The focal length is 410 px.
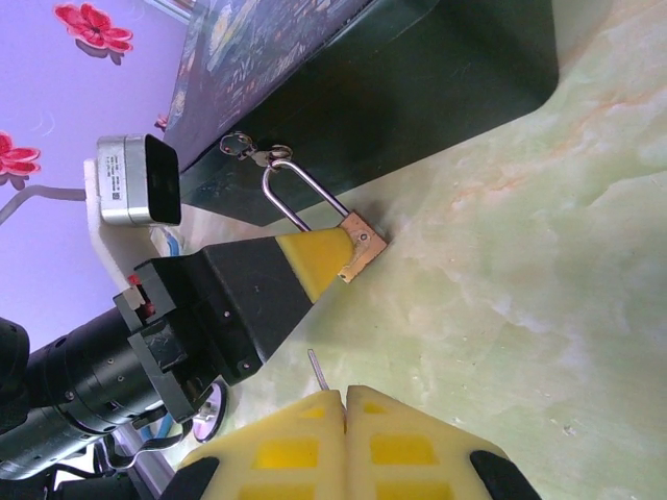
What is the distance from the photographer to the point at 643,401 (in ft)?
0.380

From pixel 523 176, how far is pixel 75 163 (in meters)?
0.739

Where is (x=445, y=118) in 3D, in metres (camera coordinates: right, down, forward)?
(0.046, -0.056, 0.171)

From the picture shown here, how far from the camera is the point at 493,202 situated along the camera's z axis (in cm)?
17.0

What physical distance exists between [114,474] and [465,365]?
421 mm

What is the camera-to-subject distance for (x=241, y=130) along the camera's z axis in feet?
0.624

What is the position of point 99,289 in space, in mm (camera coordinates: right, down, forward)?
(-405, 66, 689)

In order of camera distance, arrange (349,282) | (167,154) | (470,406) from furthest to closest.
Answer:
1. (349,282)
2. (167,154)
3. (470,406)

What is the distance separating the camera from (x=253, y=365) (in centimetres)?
18.3

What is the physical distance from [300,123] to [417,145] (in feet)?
0.186

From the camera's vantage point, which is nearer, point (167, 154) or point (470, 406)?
point (470, 406)

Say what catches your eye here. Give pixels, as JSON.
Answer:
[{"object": "key", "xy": [317, 368]}]

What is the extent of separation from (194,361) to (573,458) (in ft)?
0.475

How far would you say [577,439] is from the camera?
0.413 ft

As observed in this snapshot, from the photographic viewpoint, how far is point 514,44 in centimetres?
14.0

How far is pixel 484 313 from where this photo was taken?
0.161 m

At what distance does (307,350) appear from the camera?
0.243 m

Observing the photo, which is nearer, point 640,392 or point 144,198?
point 640,392
